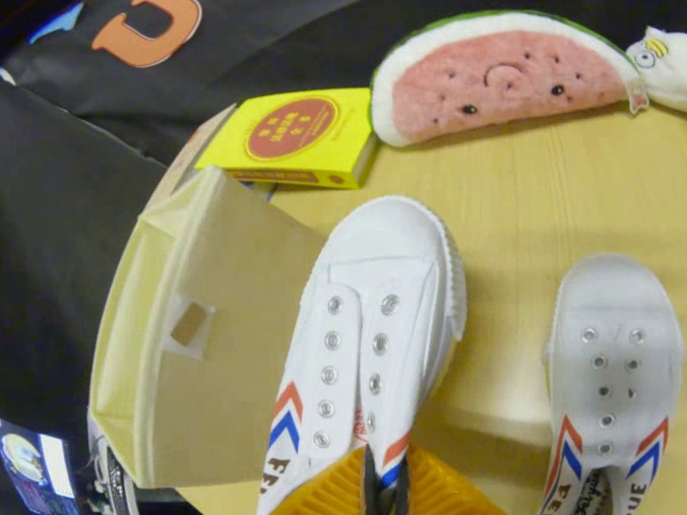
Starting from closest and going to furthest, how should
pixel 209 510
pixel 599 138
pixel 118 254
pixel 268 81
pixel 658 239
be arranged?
pixel 658 239 < pixel 599 138 < pixel 209 510 < pixel 268 81 < pixel 118 254

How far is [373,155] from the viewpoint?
368 millimetres

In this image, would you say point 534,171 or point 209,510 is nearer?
point 534,171

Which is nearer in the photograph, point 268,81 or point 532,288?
point 532,288

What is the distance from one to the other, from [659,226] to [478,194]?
0.17 metres

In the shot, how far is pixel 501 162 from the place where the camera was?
0.932 feet

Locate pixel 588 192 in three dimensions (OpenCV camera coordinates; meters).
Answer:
(0.210, -0.077, 0.224)

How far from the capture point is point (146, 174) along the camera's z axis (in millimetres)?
859

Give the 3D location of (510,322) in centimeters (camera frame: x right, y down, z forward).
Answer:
(12.5, 5.4, 21.9)

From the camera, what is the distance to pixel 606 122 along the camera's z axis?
238 millimetres

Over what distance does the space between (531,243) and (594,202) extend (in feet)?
0.26

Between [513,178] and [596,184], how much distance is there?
0.08 m

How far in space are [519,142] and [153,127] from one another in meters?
0.83

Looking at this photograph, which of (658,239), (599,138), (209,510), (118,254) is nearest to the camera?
(658,239)

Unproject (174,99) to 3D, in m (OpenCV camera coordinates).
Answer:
(-0.402, -0.431, 0.586)

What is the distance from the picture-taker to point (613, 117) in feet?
0.77

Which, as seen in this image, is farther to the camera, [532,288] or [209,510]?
[209,510]

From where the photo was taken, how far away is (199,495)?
364mm

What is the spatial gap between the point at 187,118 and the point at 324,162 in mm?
533

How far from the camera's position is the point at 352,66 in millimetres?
477

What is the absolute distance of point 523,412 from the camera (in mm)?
183

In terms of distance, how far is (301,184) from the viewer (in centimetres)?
39.5

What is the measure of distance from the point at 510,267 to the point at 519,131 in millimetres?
184
